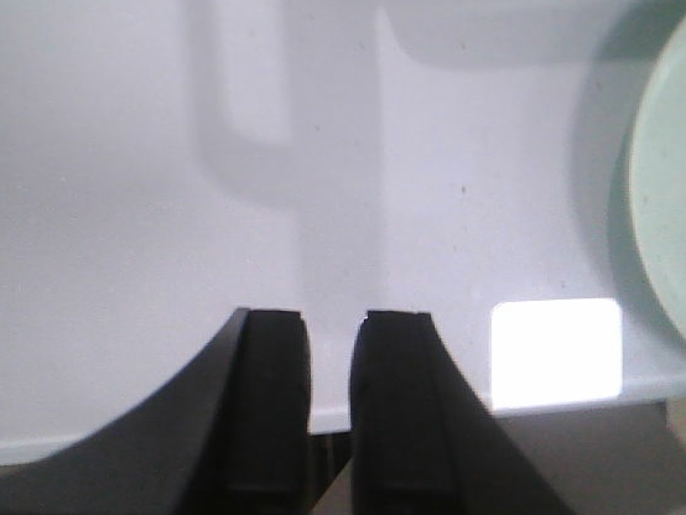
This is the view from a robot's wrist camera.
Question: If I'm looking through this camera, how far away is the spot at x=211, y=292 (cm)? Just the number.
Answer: 26.9

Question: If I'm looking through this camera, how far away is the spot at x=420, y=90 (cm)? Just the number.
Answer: 26.4

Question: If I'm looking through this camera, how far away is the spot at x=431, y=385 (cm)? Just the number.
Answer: 9.2

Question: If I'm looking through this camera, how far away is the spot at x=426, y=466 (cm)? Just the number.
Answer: 7.6

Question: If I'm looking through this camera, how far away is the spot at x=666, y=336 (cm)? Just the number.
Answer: 28.0

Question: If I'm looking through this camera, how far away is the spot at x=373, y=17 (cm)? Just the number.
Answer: 26.0

